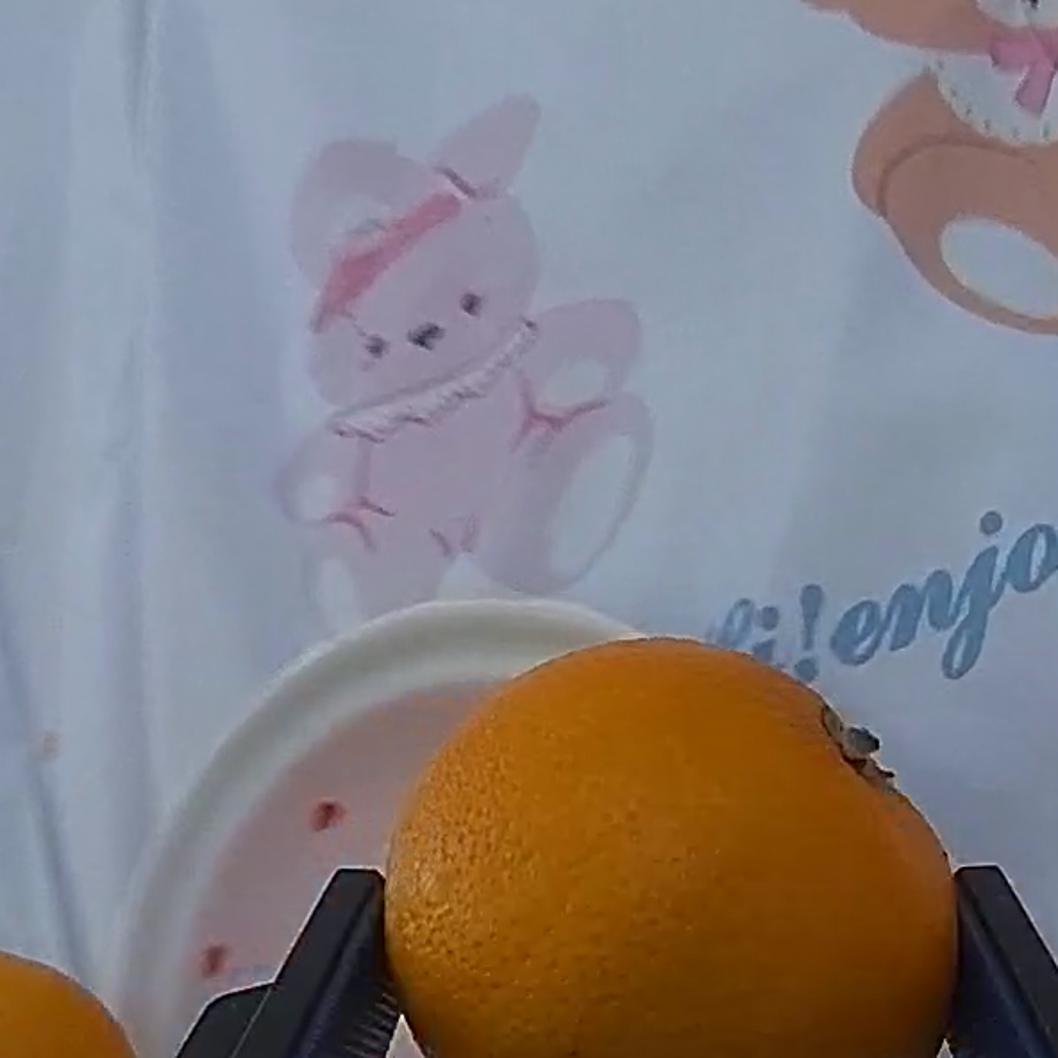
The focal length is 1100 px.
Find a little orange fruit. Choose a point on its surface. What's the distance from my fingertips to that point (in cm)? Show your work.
Where the fingertips would meet: pixel (677, 913), depth ≈ 12.9 cm
Little orange fruit: pixel (667, 908), depth ≈ 9.6 cm
Forward = object depth − fingertip depth = 9.6 − 12.9 = -3.3 cm
Right of the fingertips ≈ -0.1 cm
Down from the fingertips ≈ -1.0 cm
Distance = √(forward² + right² + down²) = √((-3.3)² + (-0.1)² + (-1.0)²) = 3.4 cm
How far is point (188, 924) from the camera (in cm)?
24.0
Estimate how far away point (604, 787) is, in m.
0.103
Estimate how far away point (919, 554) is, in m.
0.191
